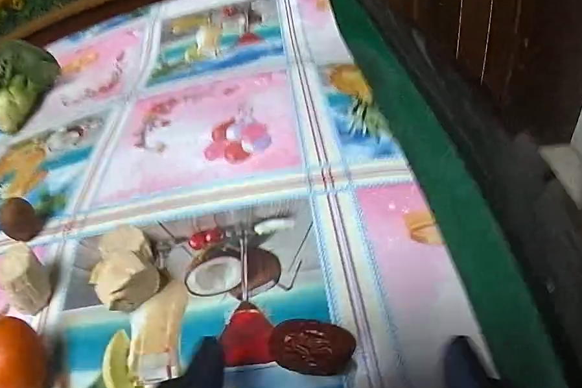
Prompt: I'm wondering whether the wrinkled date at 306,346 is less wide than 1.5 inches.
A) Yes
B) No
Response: A

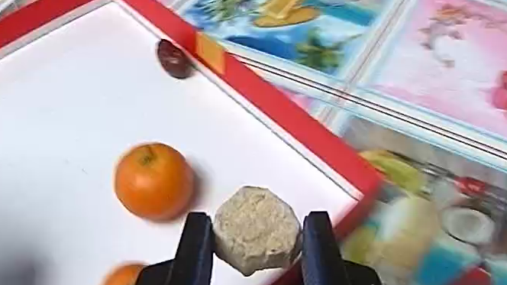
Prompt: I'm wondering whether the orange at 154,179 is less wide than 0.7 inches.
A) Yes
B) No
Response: B

